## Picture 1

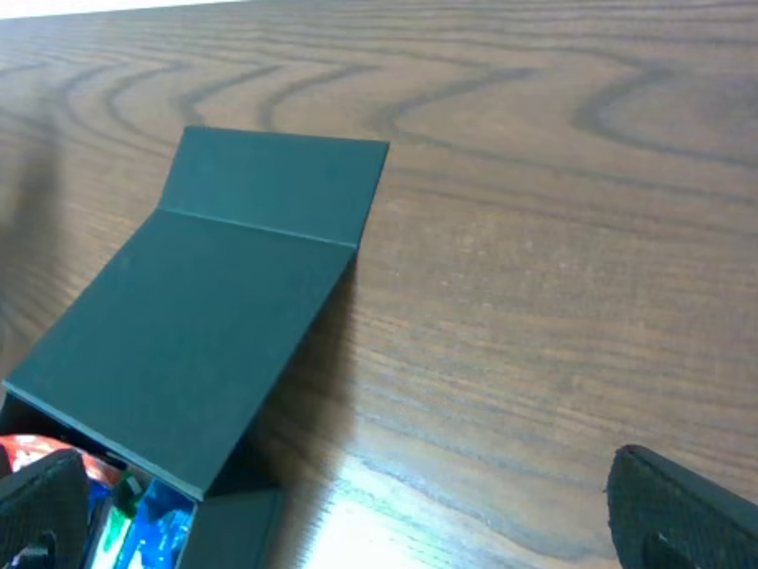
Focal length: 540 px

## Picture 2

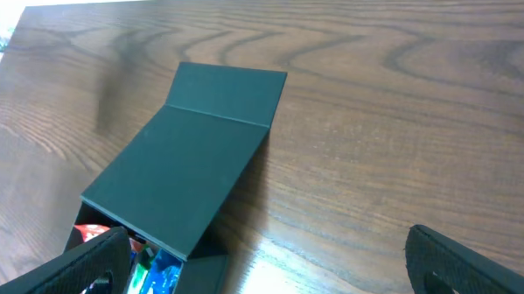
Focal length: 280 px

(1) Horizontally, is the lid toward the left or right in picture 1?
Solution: left
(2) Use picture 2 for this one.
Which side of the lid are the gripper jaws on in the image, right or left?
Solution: right
